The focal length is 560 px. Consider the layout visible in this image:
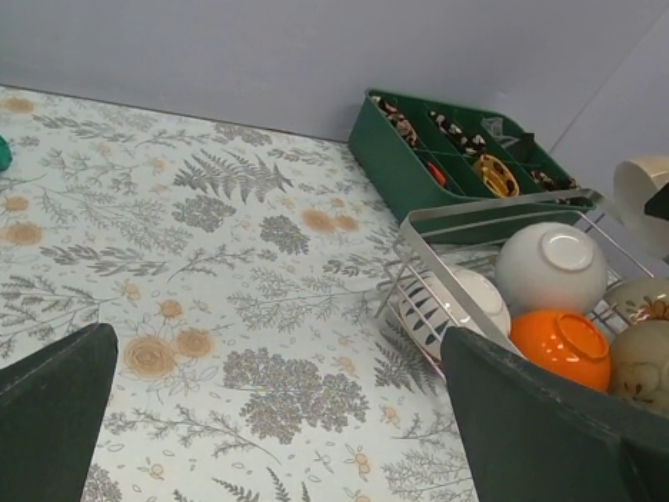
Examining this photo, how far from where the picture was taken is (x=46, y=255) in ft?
1.49

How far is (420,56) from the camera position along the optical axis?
804 millimetres

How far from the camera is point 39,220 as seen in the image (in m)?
0.48

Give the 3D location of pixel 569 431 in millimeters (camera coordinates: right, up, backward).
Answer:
(36, -27, -87)

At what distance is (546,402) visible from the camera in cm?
9.6

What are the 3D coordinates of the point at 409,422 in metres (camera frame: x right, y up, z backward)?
(0.065, -0.150, -0.494)

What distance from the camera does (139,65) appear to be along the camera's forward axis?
2.162 feet

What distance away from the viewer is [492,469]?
11.7cm

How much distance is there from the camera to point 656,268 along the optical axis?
2.865ft

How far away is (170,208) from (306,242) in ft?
0.49

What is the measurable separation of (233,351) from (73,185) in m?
0.23

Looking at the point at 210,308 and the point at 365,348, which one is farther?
the point at 365,348

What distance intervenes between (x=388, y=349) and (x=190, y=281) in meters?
0.20

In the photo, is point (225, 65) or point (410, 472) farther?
point (225, 65)

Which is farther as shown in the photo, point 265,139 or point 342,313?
point 265,139

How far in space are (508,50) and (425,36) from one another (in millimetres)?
149

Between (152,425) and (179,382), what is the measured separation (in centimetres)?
4.4

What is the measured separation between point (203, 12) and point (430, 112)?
1.205 feet

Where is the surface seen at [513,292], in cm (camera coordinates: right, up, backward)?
(19.4, -4.6, -62.9)

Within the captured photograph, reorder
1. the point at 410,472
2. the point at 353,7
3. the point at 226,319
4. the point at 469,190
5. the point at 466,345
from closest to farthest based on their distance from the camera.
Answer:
the point at 466,345 < the point at 410,472 < the point at 226,319 < the point at 353,7 < the point at 469,190

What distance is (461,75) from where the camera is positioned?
856 millimetres

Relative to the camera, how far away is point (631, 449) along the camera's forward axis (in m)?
0.07

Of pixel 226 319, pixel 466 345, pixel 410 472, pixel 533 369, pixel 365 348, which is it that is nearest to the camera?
pixel 533 369
